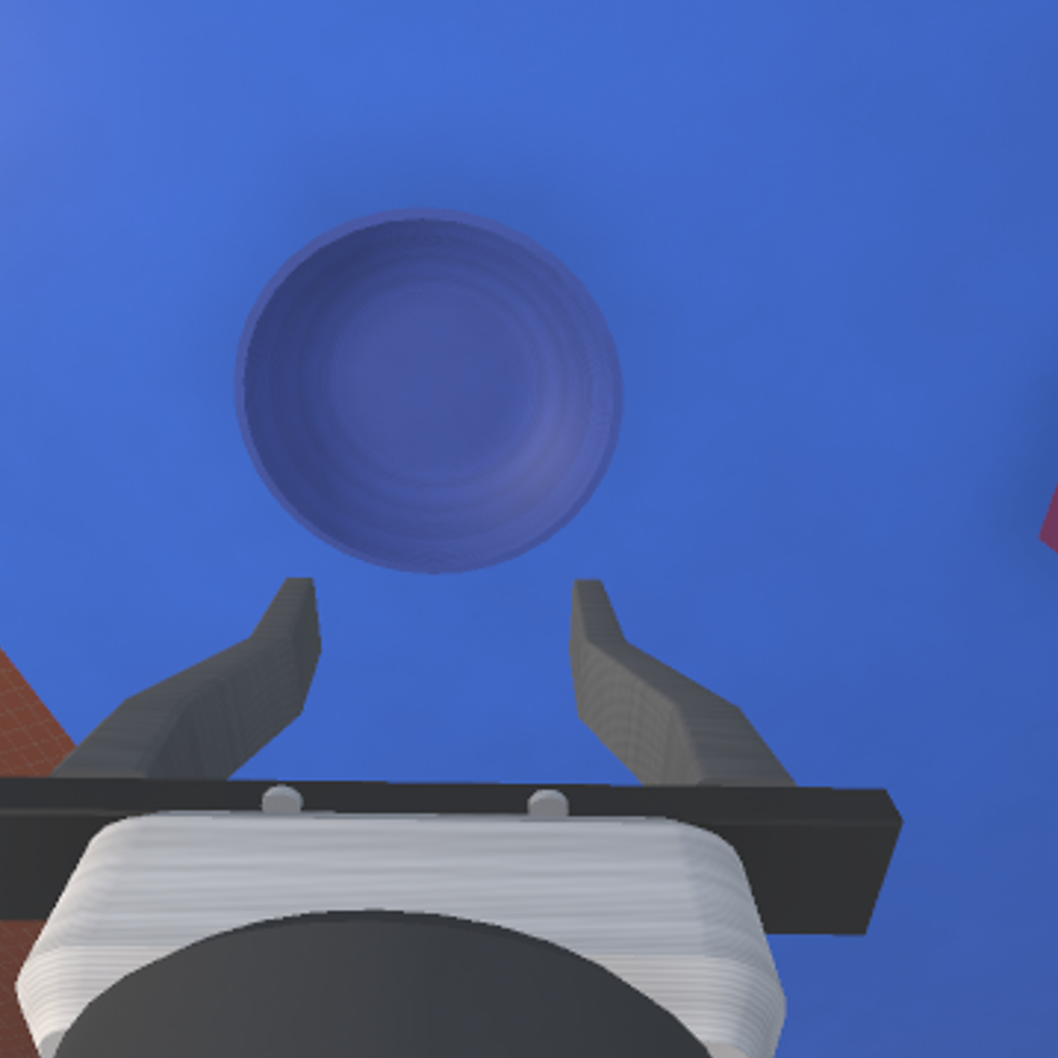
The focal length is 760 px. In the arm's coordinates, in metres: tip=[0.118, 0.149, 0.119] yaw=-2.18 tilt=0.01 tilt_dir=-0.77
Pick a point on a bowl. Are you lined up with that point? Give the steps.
Bowl: pixel (428, 390)
Spot straight below the gripper: (464, 412)
Error right in the picture ≈ -0.012 m
Error up in the picture ≈ 0.008 m
Picture right, in the arm's axes = (cos(yaw), sin(yaw)) = (cos(-2.18), sin(-2.18)) = (-0.572, -0.820)
Picture up, in the arm's axes = (-sin(yaw), cos(yaw)) = (0.820, -0.572)
Move = error right * picture right + error up * picture up = -0.012 * (-0.572, -0.820) + 0.008 * (0.820, -0.572) = (0.013, 0.005) m
Target = tip + move = (0.118, 0.149) + (0.013, 0.005) = (0.131, 0.154) m
Length of the move = sqrt(0.013^2 + 0.005^2) = 0.014 m
Lined up (within 0.02 m)? 0.014 < 0.02, so yes
